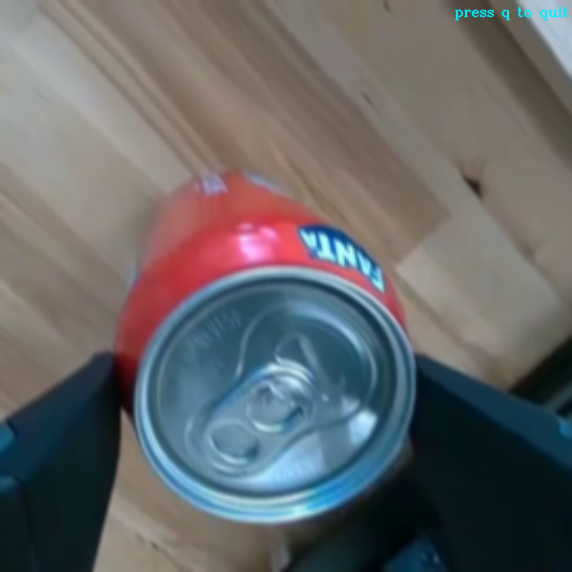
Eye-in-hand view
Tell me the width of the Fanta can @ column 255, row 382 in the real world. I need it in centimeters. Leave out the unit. 5.7
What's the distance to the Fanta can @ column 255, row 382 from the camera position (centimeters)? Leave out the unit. 9.6
